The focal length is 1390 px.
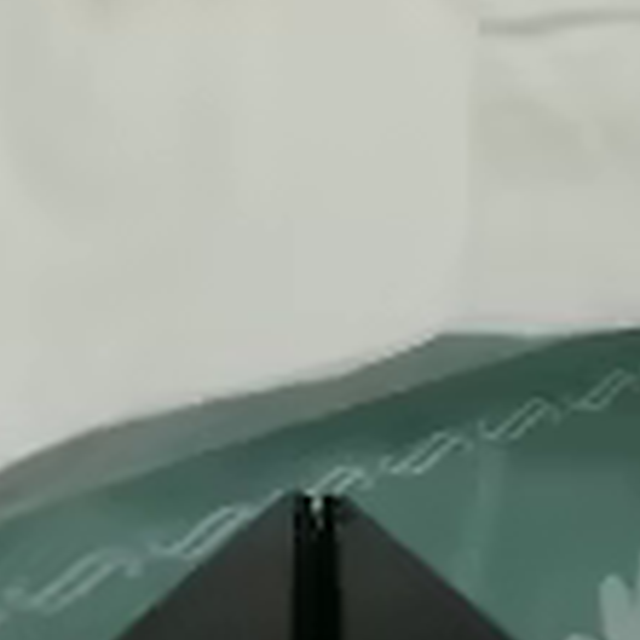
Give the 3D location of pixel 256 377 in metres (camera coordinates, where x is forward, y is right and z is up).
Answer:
(0.342, -0.016, -0.014)

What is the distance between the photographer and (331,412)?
13.96 inches

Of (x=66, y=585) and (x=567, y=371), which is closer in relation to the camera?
(x=66, y=585)

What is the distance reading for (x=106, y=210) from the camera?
0.318 m

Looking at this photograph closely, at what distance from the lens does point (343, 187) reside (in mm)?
355

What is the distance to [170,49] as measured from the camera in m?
0.328

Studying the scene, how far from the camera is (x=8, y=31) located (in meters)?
0.305

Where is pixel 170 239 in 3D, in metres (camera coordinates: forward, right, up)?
(0.328, -0.035, 0.019)

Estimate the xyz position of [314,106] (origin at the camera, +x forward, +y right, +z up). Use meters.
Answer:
(0.350, -0.001, 0.054)

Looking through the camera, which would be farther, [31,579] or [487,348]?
[487,348]

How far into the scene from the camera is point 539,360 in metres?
0.397

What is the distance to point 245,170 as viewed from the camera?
33.9cm

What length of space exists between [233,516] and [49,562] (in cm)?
4.9

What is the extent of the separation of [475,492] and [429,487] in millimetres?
17

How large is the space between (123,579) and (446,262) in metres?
0.123

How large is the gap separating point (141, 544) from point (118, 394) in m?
0.036

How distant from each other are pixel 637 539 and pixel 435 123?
144 millimetres

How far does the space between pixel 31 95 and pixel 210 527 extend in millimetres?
110

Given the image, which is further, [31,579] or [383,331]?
[383,331]

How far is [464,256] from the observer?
1.242 feet

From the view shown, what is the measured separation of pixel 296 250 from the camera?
348 mm
